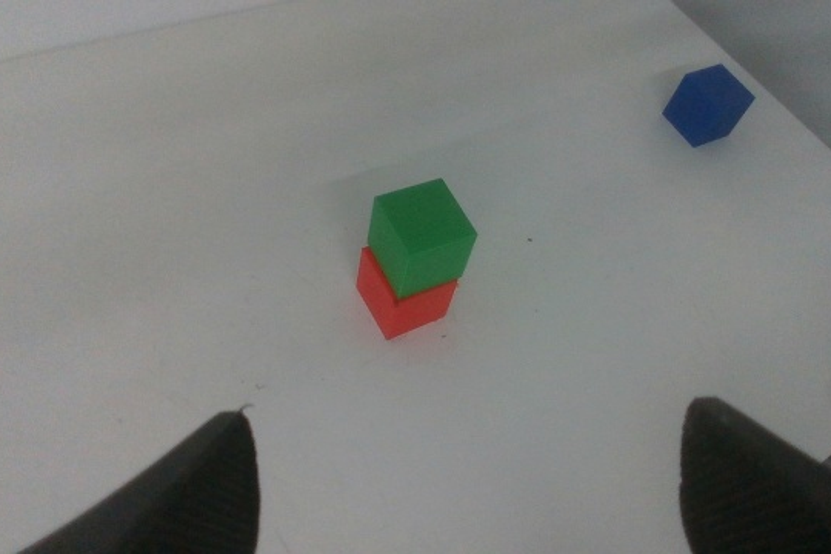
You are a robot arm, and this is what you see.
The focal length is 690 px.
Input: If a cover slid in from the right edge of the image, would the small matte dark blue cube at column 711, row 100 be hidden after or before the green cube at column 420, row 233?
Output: before
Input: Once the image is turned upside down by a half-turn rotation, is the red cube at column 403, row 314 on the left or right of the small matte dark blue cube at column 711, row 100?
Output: right
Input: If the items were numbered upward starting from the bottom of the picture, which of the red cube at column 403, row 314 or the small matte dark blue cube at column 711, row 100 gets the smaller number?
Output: the red cube
